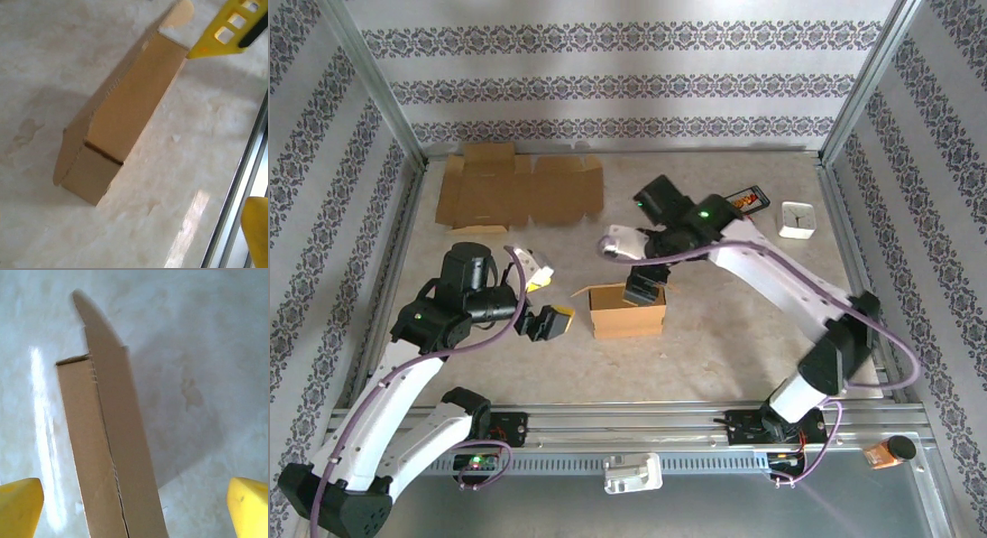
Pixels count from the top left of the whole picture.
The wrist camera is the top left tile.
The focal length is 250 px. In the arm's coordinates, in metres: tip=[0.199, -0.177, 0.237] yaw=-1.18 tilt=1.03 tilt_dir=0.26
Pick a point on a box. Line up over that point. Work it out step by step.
Box: pixel (121, 114)
Where the gripper would land: (75, 252)
Offset right in the picture ~ 0.017 m
Offset up in the picture ~ 0.088 m
Picture right, in the arm's axes = (cos(yaw), sin(yaw)) = (cos(-1.18), sin(-1.18)) = (0.381, -0.925)
Picture up, in the arm's axes = (-sin(yaw), cos(yaw)) = (0.925, 0.381)
Move = offset right * picture right + offset up * picture up = 0.017 * (0.381, -0.925) + 0.088 * (0.925, 0.381) = (0.088, 0.018) m
Target = tip + move = (0.199, -0.177) + (0.088, 0.018) = (0.287, -0.159) m
Length of the move = sqrt(0.088**2 + 0.018**2) = 0.090 m
Already lined up (within 0.02 m)? 0.090 >= 0.02, so no
